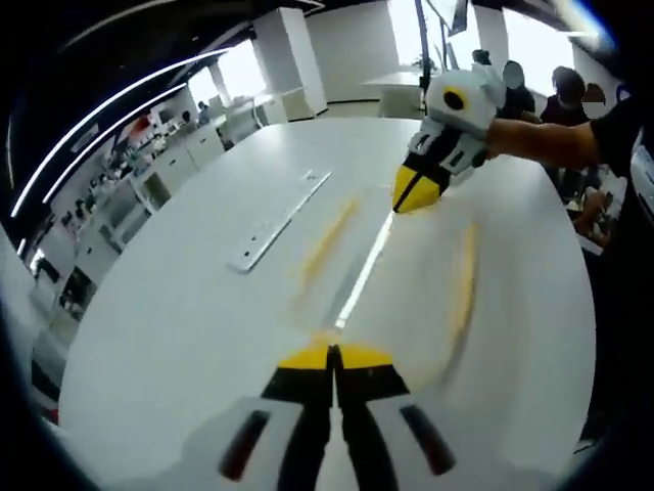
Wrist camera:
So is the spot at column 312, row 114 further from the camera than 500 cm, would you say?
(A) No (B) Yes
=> A
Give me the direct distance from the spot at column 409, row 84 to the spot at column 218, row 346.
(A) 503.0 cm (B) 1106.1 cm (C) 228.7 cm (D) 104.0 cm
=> C
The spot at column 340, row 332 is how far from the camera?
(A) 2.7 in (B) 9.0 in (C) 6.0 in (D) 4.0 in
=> B
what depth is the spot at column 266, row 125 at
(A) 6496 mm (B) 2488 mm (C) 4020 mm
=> B
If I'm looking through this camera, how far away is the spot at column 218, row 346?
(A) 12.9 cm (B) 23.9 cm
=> B
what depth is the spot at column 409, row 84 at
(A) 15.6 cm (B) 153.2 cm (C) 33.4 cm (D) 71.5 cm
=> B
